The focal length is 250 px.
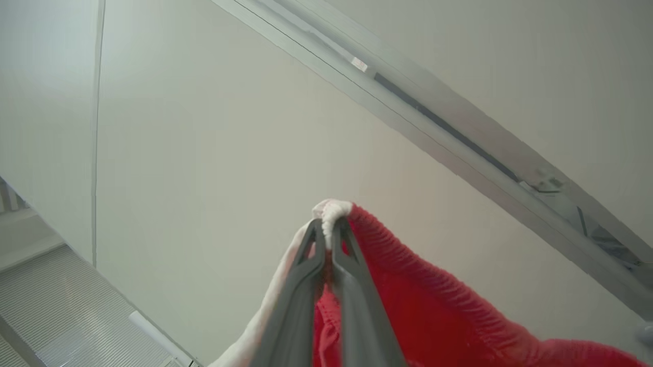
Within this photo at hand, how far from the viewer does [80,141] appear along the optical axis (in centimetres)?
58.2

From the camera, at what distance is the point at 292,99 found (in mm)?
393

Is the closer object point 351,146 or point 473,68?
point 473,68

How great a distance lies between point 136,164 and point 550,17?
0.717m

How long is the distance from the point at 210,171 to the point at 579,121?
0.549m

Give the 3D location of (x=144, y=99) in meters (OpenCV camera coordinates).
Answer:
(-0.363, -0.209, 0.492)

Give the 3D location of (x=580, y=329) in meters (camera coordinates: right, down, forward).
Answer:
(0.355, 0.174, 0.330)

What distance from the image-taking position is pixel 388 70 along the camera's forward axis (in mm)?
329

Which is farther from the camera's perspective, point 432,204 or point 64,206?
point 64,206

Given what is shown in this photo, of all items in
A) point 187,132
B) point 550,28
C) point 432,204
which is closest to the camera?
point 550,28

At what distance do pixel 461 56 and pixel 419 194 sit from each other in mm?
180

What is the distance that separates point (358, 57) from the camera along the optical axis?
0.337 metres

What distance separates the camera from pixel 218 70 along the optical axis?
16.54 inches

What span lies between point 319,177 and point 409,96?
18.0 cm

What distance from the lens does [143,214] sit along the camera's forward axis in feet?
1.905

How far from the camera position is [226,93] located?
16.84 inches

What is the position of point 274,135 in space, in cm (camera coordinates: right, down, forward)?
(-8.6, -11.5, 42.3)

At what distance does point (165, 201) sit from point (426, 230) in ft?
1.753

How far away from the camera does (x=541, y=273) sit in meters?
0.330

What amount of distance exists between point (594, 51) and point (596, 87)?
0.036 meters

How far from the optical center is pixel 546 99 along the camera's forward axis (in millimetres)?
268

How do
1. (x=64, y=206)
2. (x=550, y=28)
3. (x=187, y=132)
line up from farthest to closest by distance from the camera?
1. (x=64, y=206)
2. (x=187, y=132)
3. (x=550, y=28)

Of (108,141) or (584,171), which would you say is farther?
(108,141)
